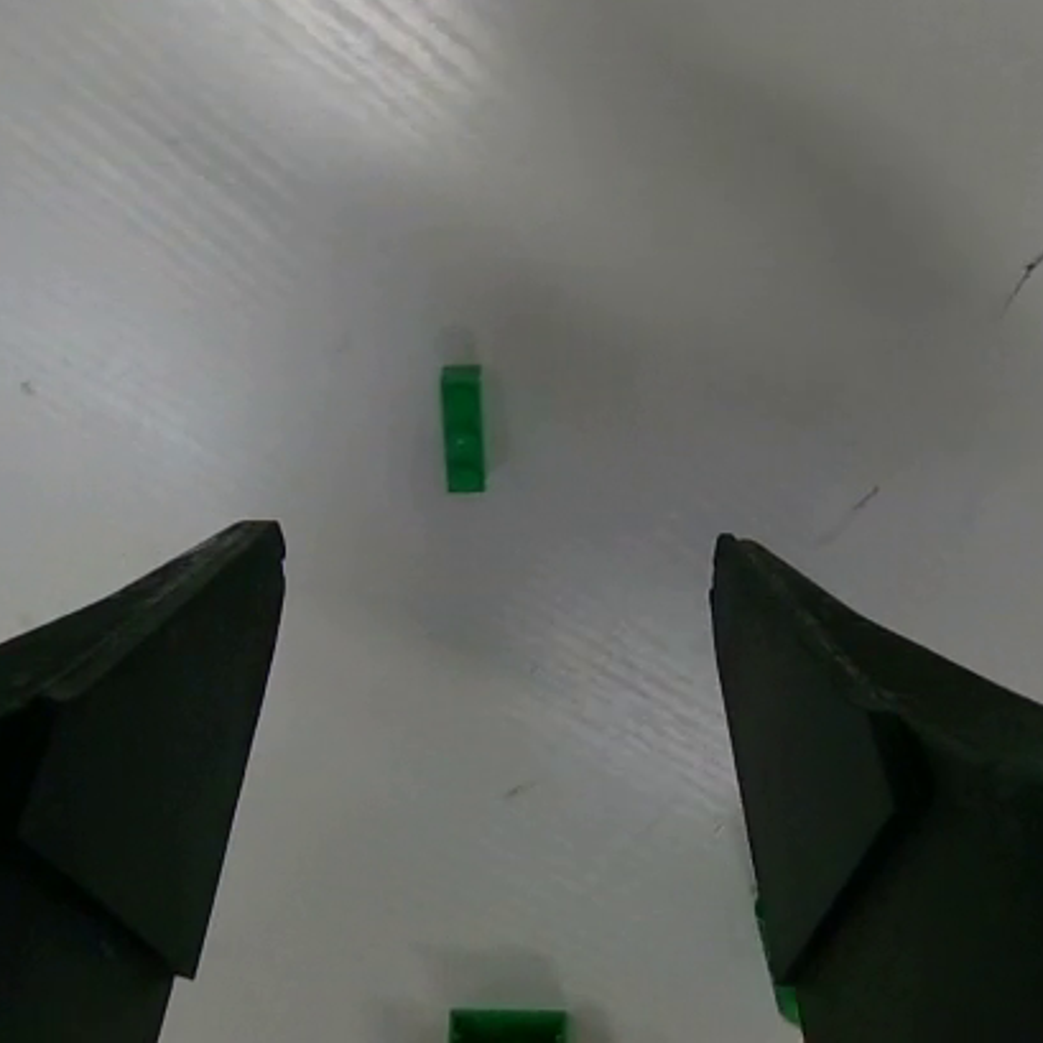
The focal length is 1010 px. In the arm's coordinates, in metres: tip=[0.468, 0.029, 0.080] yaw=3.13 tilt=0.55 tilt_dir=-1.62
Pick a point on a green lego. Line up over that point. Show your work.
Green lego: pixel (460, 381)
Going straight down, the gripper lands at: (495, 429)
Error right in the picture ≈ -0.007 m
Error up in the picture ≈ 0.011 m
Picture right, in the arm's axes = (cos(yaw), sin(yaw)) = (cos(3.13), sin(3.13)) = (-1.000, 0.012)
Picture up, in the arm's axes = (-sin(yaw), cos(yaw)) = (-0.012, -1.000)
Move = error right × picture right + error up × picture up = -0.007 × (-1.000, 0.012) + 0.011 × (-0.012, -1.000) = (0.007, -0.011) m
Goal = tip + move = (0.468, 0.029) + (0.007, -0.011) = (0.475, 0.018) m
Length of the move = √(0.007² + (-0.011)²) = 0.013 m
Lined up before the move (within 0.02 m)? 0.013 < 0.02, so yes
